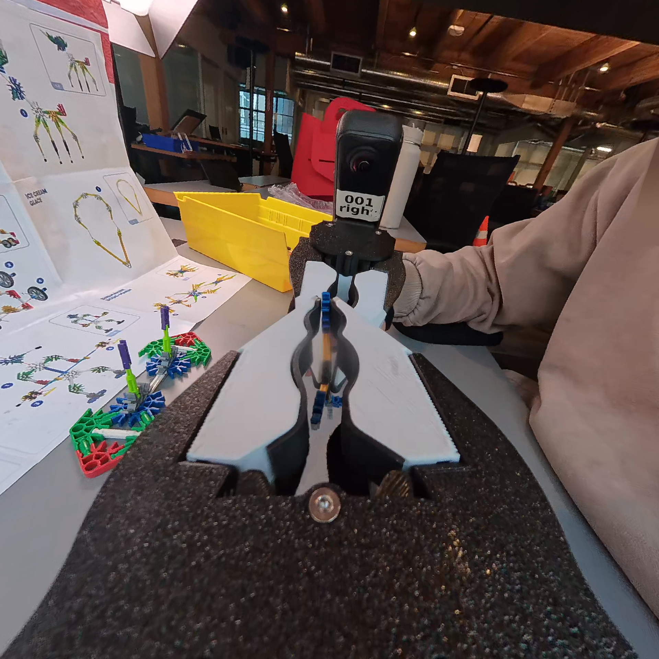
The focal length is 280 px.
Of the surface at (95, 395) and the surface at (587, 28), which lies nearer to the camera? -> the surface at (95, 395)
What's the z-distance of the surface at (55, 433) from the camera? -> about 20.3 cm
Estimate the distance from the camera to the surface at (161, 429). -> about 7.0 cm
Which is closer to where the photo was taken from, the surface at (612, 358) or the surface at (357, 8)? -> the surface at (612, 358)
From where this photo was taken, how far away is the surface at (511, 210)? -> about 297.6 cm
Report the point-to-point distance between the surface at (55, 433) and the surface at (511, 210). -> about 377.1 cm
